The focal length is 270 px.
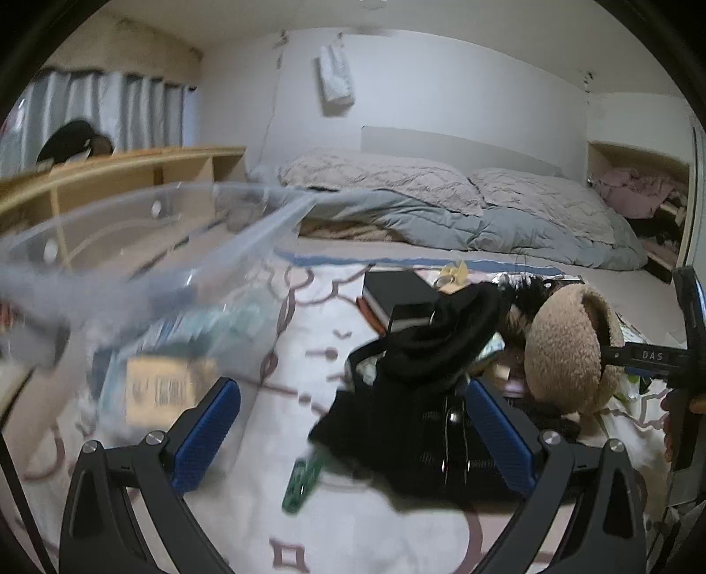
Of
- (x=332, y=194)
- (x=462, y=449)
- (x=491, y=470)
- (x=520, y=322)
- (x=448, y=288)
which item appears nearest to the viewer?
(x=491, y=470)

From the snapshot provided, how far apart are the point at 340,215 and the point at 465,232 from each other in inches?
15.34

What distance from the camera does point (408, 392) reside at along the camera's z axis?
0.243 metres

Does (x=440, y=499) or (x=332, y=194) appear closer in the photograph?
(x=440, y=499)

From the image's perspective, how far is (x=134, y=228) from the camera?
10.86 inches

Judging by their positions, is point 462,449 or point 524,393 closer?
point 462,449

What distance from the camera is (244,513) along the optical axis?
14.9 cm

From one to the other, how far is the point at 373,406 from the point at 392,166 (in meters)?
0.844

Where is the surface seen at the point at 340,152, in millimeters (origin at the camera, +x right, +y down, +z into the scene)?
(-37, -556, 899)

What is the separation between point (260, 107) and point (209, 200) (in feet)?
3.209

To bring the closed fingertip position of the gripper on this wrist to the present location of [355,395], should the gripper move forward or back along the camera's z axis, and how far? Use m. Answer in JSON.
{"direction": "forward", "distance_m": 0.099}

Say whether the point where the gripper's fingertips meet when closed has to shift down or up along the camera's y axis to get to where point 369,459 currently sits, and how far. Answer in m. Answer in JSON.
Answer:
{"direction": "down", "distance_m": 0.085}

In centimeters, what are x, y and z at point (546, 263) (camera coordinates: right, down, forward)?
(63.6, -12.6, 70.7)

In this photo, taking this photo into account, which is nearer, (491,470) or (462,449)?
(491,470)

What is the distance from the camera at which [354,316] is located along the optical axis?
17.05 inches

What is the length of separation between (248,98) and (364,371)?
1.335 meters

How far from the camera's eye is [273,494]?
17.2 centimetres

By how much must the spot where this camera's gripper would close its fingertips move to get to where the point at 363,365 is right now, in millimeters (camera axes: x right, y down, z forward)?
(15, 36, 170)

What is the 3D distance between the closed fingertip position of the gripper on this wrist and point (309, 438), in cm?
10.1

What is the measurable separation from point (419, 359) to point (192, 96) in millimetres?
1528

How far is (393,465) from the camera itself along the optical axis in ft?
0.578

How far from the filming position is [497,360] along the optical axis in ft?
0.971

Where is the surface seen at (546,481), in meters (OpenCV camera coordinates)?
(0.052, 0.047, 0.045)

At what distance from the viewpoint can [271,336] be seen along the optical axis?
0.347m

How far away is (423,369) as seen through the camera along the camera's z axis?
0.821ft

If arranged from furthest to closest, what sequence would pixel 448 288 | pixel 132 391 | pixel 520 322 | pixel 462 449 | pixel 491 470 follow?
pixel 448 288 → pixel 520 322 → pixel 462 449 → pixel 491 470 → pixel 132 391

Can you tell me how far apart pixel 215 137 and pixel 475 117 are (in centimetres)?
128.1
